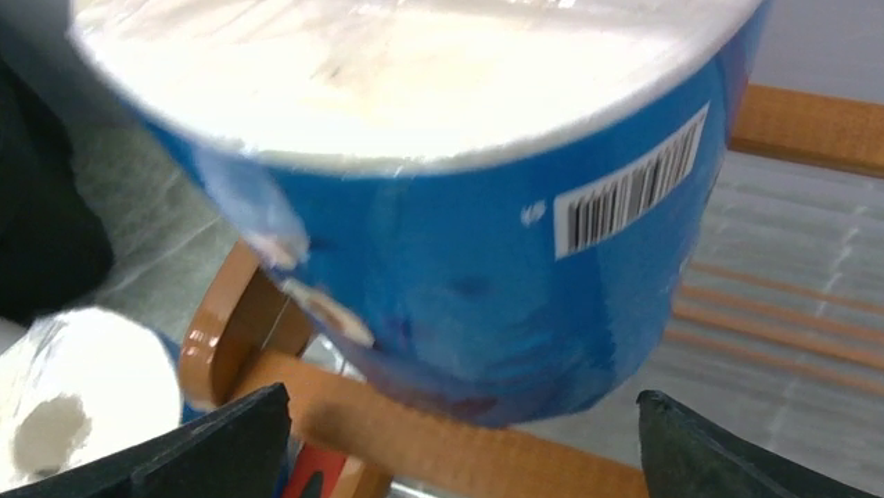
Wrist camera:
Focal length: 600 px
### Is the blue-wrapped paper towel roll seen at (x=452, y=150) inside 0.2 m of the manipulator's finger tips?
yes

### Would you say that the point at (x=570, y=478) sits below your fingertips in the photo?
yes

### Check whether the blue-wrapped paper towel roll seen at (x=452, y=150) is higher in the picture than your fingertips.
yes

